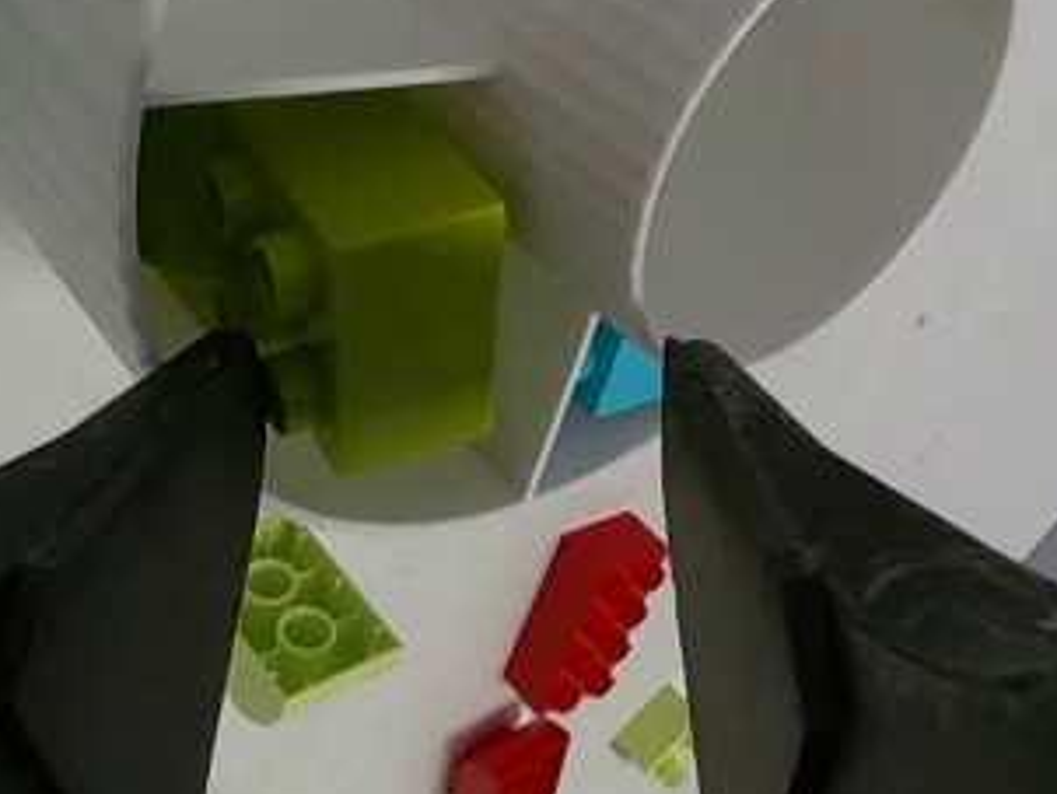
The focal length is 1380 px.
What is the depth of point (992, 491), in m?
0.701
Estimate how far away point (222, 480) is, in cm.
13.2
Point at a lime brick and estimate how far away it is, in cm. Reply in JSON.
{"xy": [309, 634], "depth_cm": 30.9}
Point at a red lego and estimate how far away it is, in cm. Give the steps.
Pixel: (607, 568)
Opposite edges: (538, 712), (632, 517)
Span in pixels = √((632 - 538)² + (712 - 517)²) = 216 px
Physical span ≈ 7.0 cm
Distance from the camera = focal length · physical span / span in pixels = 1380 · 7.0 / 216 = 44.7 cm
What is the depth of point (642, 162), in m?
0.138
